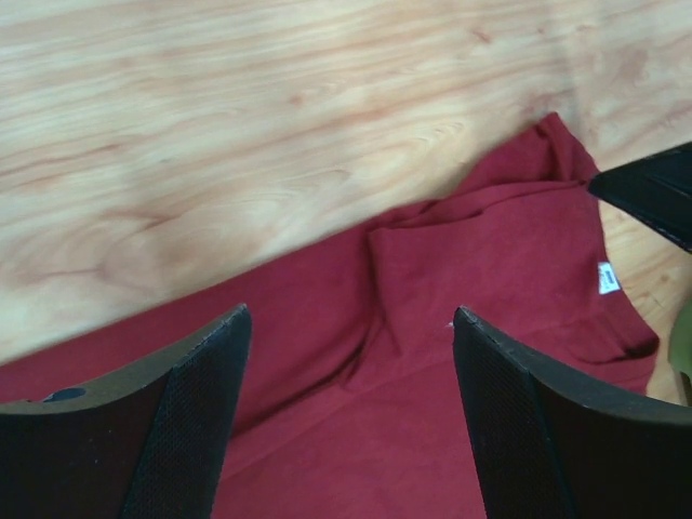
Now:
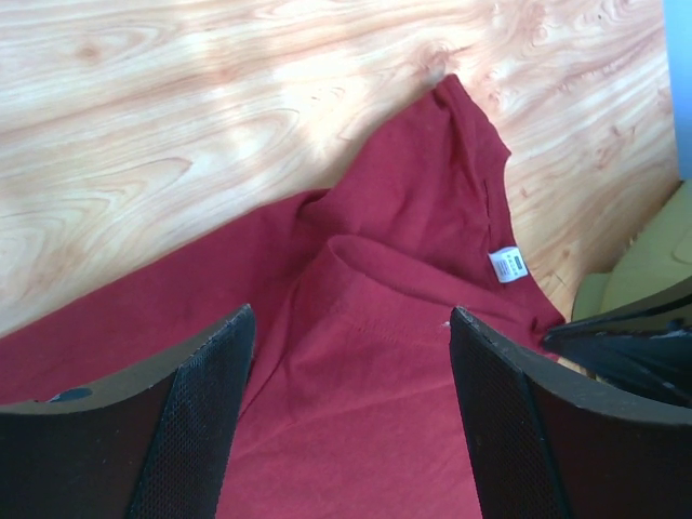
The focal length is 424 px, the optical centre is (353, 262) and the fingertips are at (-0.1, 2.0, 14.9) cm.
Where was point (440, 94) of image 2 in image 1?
[542, 128]
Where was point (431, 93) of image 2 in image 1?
[535, 127]
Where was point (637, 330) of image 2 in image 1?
out of view
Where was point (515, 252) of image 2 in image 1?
[606, 267]
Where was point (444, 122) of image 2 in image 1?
[544, 150]
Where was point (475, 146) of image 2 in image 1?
[570, 169]
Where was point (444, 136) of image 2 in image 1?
[543, 161]
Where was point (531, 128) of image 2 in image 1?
[630, 159]
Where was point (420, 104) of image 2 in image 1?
[524, 136]
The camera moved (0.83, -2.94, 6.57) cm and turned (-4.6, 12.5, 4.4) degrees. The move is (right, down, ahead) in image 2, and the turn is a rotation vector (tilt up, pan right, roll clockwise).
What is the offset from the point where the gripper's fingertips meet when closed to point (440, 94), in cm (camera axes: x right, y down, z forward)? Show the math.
In image 1: (542, 128)
Lens distortion: small
With the camera's turn undone = (542, 128) rotated by (4.6, -12.5, -4.4) degrees = (432, 90)
Shift in x = 432 - 440 = -8 px, too small to triangulate
Depth by eye ≈ 25.5 cm
Right of the camera = (x - centre x) * depth / focal length = (440 - 353) * 25.5 / 424 = 5.2 cm
Down from the camera = (y - centre y) * depth / focal length = (94 - 262) * 25.5 / 424 = -10.1 cm
From the fingertips = (right, down, depth) - fingertips = (5.2, -10.1, 25.5) - (-0.1, 2.0, 14.9) = (5.3, -12.1, 10.6) cm
Is that point where the fingertips would close? no
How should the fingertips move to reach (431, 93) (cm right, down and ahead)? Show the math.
In image 1: (535, 127)
Lens distortion: small
With the camera's turn undone = (535, 127) rotated by (4.6, -12.5, -4.4) degrees = (426, 89)
Shift in x = 426 - 431 = -5 px, too small to triangulate
Depth by eye ≈ 25.5 cm
Right of the camera ≈ 4.8 cm
Down from the camera ≈ -10.3 cm
From the fingertips = (right, down, depth) - fingertips = (4.8, -10.3, 25.5) - (-0.1, 2.0, 14.9) = (4.9, -12.3, 10.6) cm
Is that point where the fingertips would close? no
